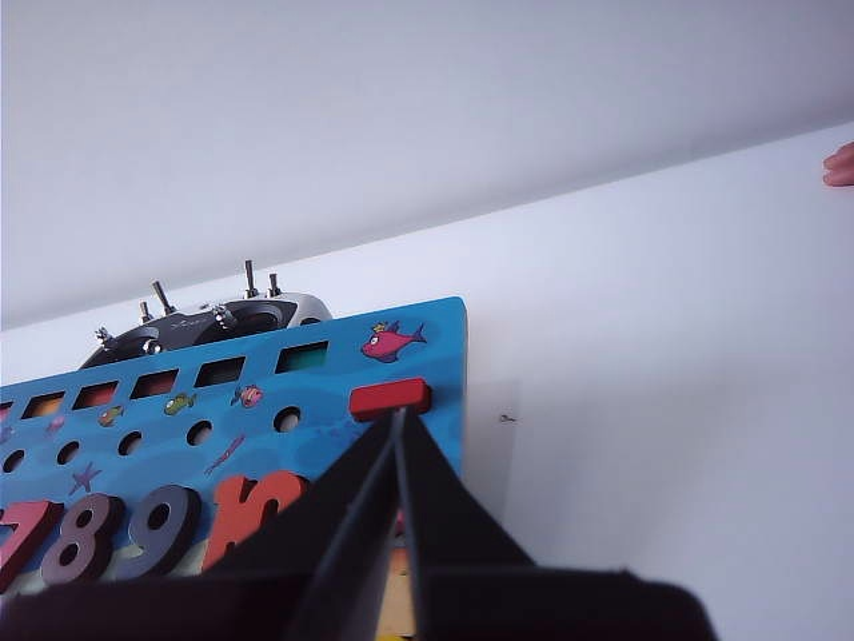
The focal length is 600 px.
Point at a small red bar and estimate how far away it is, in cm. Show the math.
Position in the image: (390, 395)
Edges: (349, 405), (429, 393)
Size in pixels = √((429 − 349)² + (405 − 393)²) = 81 px
Real size ≈ 3.4 cm
Distance = focal length × real size ÷ size in pixels = 600 × 3.4 ÷ 81 = 25.2 cm
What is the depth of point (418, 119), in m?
0.540
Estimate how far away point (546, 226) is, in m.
0.499
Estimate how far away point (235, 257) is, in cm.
64.9
